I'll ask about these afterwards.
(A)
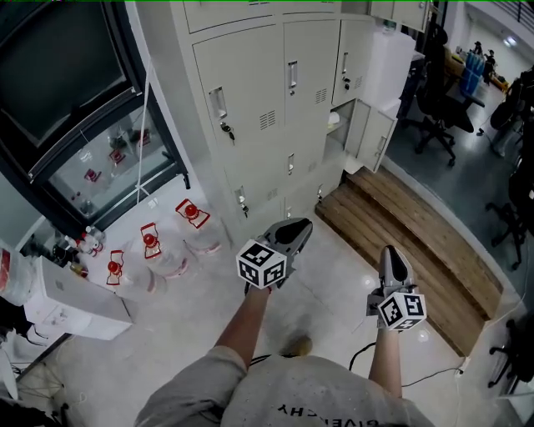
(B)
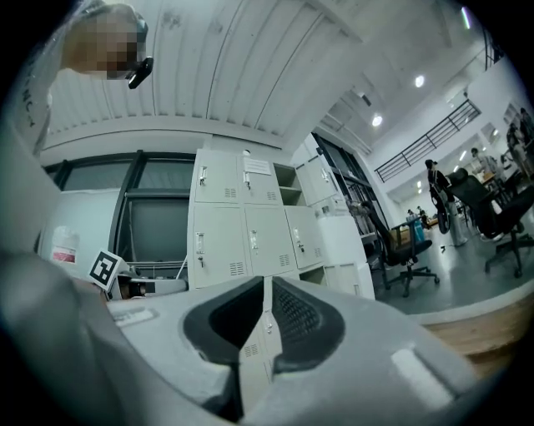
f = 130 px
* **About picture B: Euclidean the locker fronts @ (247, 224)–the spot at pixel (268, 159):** 25.3 in
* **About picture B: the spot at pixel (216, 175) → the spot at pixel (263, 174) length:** 14.1 in
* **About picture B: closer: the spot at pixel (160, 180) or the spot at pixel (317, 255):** the spot at pixel (317, 255)
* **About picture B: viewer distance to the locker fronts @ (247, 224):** 29.3 in
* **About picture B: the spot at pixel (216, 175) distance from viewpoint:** 30.9 in
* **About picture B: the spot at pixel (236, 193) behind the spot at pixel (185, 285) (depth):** 23.6 in
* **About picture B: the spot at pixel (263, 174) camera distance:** 38.1 in
